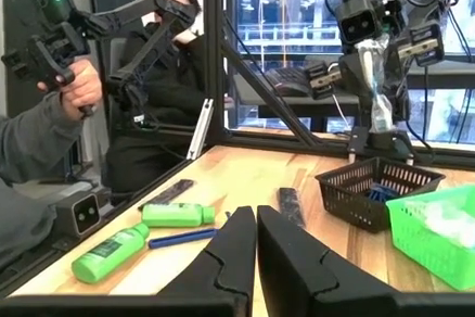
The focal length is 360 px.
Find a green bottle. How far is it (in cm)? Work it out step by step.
Location: (94, 265)
Endpoints: (77, 277), (148, 228)
Size in the image = √((148 − 77)² + (277 − 228)²) = 86 px
Real size ≈ 9.5 cm
Depth = focal length × real size / size in the image = 360 × 9.5 / 86 = 39.8 cm
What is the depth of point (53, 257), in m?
0.41
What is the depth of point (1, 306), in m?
0.04
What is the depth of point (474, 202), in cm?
45.6
